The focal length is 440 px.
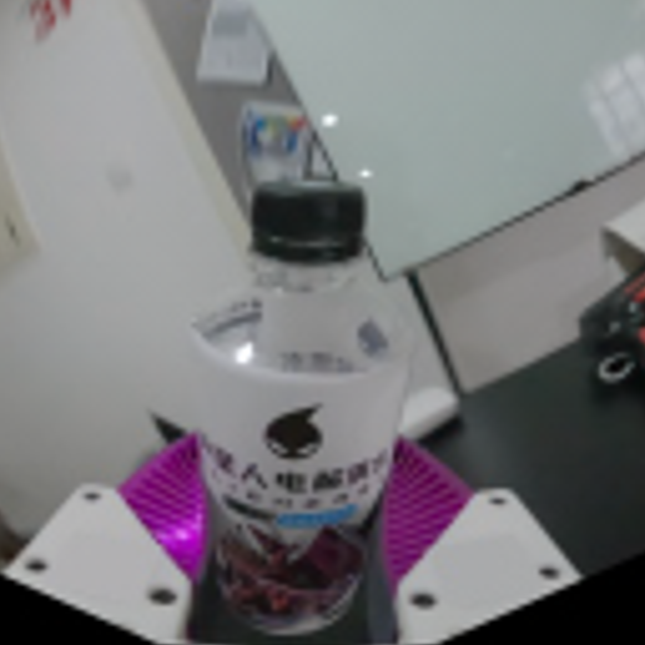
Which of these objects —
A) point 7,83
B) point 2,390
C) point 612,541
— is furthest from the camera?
point 2,390

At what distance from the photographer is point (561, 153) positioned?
2.254 ft

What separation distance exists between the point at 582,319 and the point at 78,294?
4.952 feet

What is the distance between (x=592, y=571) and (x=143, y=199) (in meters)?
1.39

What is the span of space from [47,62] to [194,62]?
0.62 meters

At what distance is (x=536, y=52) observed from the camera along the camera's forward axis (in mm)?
647

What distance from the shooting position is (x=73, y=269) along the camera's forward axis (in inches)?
53.83

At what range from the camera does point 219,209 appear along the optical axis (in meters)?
1.22

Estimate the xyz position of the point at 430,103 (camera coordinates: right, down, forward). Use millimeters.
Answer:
(202, -389, 710)

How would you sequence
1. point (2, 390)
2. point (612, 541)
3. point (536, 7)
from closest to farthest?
point (612, 541) < point (536, 7) < point (2, 390)

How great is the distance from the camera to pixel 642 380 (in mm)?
360

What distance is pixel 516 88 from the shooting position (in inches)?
26.53

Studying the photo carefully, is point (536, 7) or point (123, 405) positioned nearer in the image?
point (536, 7)

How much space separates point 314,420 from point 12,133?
175.2cm

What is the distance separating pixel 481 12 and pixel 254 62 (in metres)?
0.67

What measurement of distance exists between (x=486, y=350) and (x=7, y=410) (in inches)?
80.53

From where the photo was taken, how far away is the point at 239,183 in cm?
118.8

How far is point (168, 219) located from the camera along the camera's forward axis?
126.9cm

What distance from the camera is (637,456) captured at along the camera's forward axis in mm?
286

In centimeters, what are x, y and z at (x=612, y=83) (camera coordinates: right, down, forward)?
(58.8, -44.1, 62.8)

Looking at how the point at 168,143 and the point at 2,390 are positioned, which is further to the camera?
the point at 2,390

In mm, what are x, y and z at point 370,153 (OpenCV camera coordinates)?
(89, -301, 749)

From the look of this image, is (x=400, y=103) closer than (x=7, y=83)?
Yes
